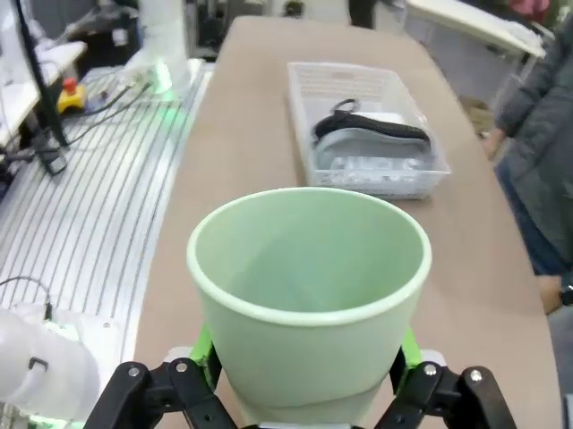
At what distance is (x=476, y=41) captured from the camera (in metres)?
3.60

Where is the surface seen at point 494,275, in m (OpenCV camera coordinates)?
(0.318, 0.081, 0.421)

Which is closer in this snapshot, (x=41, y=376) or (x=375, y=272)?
(x=375, y=272)

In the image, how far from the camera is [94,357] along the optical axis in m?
0.42

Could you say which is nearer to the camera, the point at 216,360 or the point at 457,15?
the point at 216,360

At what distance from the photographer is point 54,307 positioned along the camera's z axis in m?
0.45

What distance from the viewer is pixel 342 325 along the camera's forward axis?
7.1 cm

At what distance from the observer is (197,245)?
0.10 meters

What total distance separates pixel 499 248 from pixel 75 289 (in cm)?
72.9

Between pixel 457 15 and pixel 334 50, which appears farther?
pixel 457 15

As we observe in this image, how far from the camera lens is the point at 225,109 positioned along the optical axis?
56.9cm

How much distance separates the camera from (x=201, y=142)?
0.51 metres

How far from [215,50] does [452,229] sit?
2.32 m

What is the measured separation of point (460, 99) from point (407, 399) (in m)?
2.57

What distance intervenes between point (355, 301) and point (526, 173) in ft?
1.98

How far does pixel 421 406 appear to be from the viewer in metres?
0.08

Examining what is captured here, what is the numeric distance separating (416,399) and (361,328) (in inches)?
1.49

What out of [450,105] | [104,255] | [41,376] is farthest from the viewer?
[450,105]

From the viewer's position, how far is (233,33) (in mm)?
775

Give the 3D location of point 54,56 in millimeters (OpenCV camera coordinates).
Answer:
(-756, -541, 749)

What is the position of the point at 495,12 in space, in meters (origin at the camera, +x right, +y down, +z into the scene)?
(2.863, -2.910, 3.074)

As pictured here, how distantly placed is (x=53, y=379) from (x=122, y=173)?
0.47 metres

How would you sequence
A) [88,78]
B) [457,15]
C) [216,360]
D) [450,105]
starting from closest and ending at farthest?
[216,360], [450,105], [88,78], [457,15]
